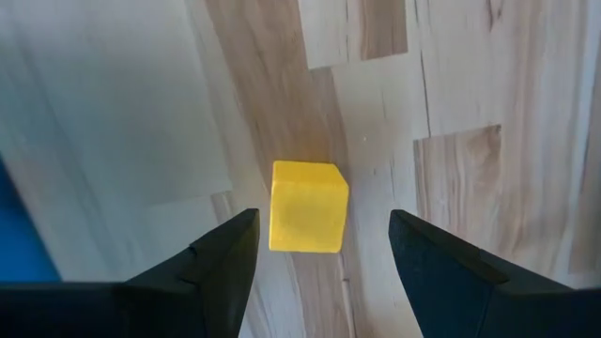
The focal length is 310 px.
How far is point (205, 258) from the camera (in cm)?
6.8
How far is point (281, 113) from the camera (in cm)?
13.9
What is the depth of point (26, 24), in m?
0.121
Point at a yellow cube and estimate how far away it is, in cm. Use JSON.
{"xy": [310, 187], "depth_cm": 11.7}
